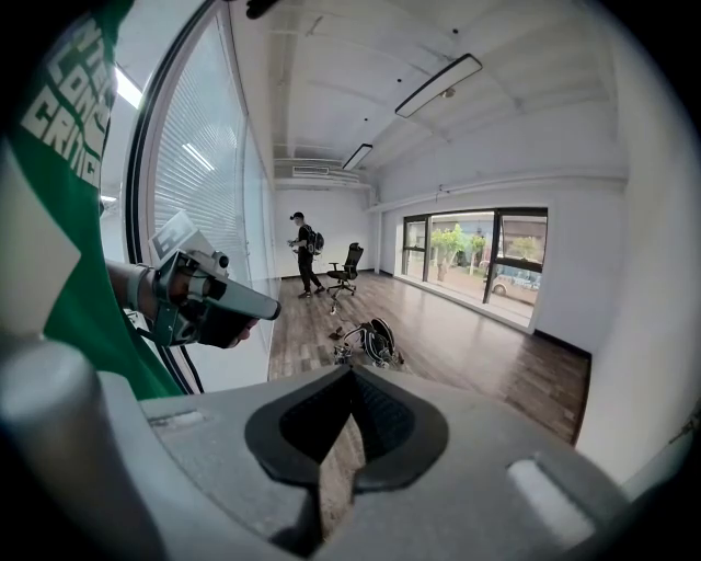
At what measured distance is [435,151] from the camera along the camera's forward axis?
275.4cm

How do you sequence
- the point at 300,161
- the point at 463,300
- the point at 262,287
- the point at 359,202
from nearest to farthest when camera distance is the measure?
the point at 262,287 < the point at 463,300 < the point at 300,161 < the point at 359,202

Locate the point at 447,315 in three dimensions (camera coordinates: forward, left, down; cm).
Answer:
(251.8, -157.5, 56.4)

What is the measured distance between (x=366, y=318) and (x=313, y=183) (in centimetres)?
395.0

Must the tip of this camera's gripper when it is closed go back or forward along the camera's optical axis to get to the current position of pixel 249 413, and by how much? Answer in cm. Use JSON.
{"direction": "back", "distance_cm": 5.6}

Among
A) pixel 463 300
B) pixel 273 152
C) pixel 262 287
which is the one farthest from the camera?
pixel 273 152

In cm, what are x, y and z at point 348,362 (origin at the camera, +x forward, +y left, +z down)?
(161.5, 3.9, 83.7)

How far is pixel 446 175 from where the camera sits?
266.5 centimetres

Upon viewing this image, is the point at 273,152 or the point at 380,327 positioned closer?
the point at 380,327

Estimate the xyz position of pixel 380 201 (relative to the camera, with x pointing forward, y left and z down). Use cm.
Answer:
(499.3, -89.9, -257.0)

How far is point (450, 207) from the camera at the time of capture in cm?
297.1

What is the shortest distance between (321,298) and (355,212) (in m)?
3.226

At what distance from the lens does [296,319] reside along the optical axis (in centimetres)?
246.4

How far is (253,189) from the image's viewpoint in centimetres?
183.2

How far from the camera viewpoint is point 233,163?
100.2cm

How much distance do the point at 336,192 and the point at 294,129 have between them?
2.286 m

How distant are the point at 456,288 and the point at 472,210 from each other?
1.636 meters

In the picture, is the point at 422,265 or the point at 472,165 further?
the point at 422,265

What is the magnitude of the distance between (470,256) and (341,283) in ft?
9.060

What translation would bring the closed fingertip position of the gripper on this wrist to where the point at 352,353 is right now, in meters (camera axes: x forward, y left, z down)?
(1.645, -0.002, 0.747)

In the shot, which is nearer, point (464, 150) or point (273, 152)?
point (464, 150)

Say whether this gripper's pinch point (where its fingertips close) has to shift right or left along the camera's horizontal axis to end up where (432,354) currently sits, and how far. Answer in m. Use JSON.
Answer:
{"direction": "right", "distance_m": 0.887}

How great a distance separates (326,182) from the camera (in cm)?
431.4

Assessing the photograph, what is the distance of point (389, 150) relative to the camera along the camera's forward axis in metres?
3.477

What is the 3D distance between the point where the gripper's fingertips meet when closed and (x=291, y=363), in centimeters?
176.8

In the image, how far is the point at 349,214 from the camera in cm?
505.4

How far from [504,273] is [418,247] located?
225.6cm
